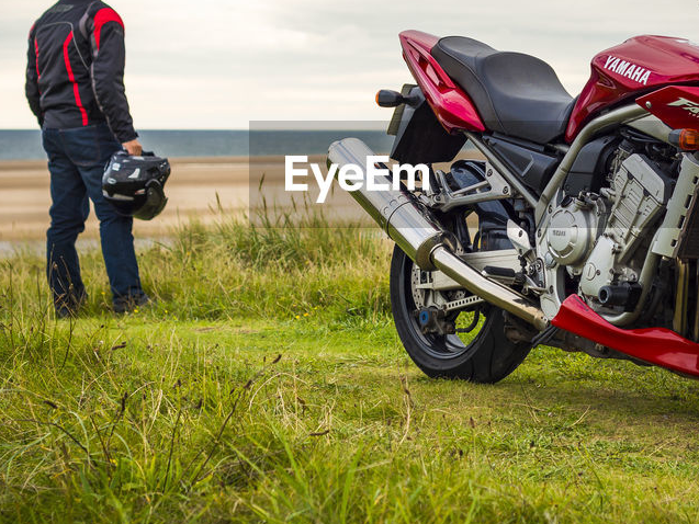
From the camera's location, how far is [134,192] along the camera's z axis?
304 inches

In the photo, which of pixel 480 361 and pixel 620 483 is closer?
pixel 620 483

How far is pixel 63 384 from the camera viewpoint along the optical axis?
14.6ft

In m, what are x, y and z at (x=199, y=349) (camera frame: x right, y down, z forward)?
(-0.70, 0.40, 5.58)

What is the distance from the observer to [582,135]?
4632 millimetres

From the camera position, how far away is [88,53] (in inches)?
313

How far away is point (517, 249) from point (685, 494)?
1.82 metres

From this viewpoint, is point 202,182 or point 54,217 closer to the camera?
point 54,217

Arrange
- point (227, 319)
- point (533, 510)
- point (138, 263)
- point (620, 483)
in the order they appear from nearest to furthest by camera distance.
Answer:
1. point (533, 510)
2. point (620, 483)
3. point (227, 319)
4. point (138, 263)

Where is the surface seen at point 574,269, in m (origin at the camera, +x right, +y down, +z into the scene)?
(0.93, 0.03, 4.73)

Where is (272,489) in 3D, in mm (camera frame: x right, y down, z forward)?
(-185, 557, 2933)

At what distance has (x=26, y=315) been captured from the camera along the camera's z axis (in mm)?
6487

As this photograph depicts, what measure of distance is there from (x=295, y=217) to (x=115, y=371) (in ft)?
19.0

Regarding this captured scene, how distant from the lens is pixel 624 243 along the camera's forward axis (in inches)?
174

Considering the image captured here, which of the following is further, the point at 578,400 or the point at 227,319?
the point at 227,319

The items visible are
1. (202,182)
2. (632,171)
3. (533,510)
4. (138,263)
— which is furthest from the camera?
(202,182)

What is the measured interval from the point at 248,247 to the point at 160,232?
200 inches

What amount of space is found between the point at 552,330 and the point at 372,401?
804mm

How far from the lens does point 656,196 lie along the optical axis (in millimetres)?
4282

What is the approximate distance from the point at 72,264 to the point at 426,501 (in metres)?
5.83

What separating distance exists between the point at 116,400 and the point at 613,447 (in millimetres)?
1767

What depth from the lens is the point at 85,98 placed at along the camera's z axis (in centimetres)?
806

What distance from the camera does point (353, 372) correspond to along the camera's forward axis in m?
5.80
